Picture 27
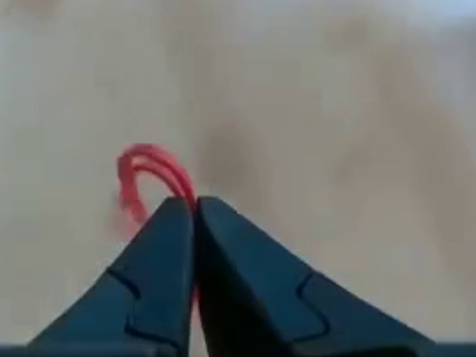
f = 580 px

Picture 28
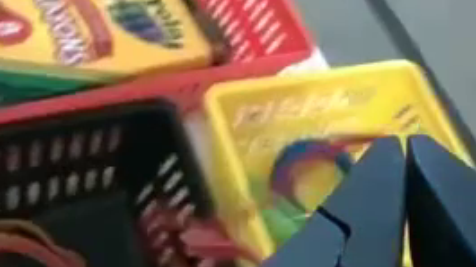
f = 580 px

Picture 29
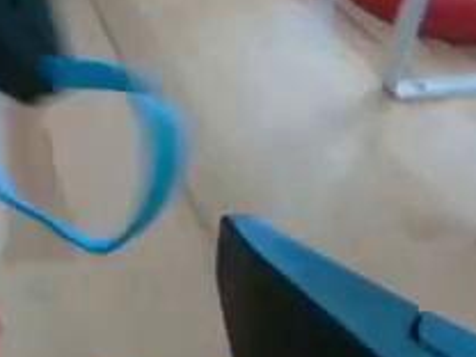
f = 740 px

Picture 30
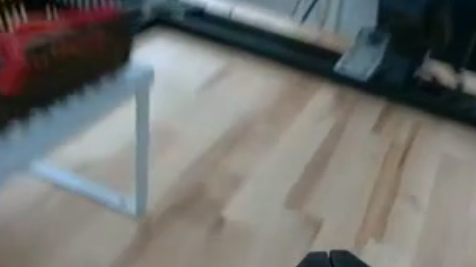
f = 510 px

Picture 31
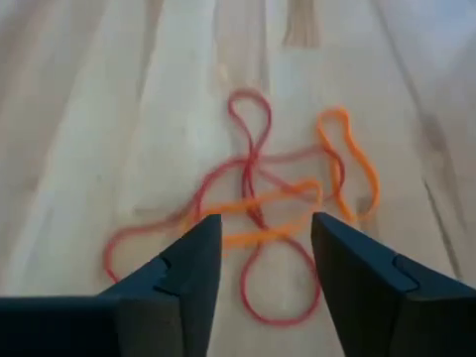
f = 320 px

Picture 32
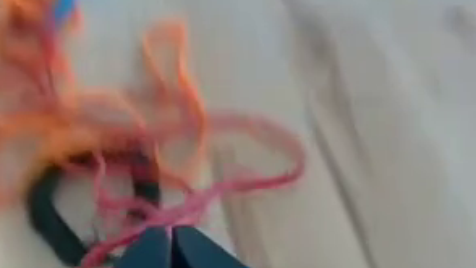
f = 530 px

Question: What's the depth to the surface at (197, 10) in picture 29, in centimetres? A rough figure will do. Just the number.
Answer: 49

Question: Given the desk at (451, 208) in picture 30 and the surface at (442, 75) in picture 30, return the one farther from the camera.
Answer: surface at (442, 75) in picture 30

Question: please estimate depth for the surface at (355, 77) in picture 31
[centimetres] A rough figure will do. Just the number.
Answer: 23

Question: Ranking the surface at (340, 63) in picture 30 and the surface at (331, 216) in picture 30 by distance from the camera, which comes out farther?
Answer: surface at (340, 63) in picture 30

